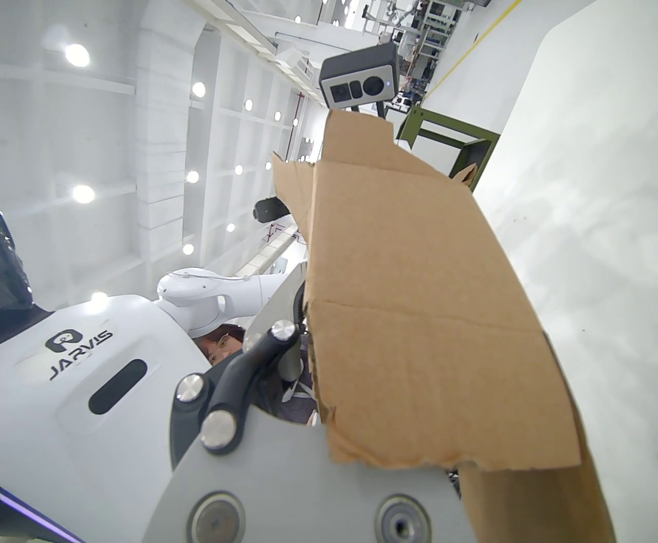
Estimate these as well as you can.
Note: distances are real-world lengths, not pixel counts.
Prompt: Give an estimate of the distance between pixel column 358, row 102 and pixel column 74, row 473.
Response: 43.8 centimetres.

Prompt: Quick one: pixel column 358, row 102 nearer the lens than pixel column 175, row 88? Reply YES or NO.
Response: YES.

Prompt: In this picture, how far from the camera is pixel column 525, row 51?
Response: 144.9 centimetres.

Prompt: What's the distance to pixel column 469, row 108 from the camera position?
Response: 219.9 centimetres.

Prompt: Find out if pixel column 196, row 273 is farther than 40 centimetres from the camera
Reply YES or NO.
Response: YES.

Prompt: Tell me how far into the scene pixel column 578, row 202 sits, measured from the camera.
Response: 26.6 centimetres.

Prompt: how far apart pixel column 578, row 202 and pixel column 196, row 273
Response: 61.8 centimetres.

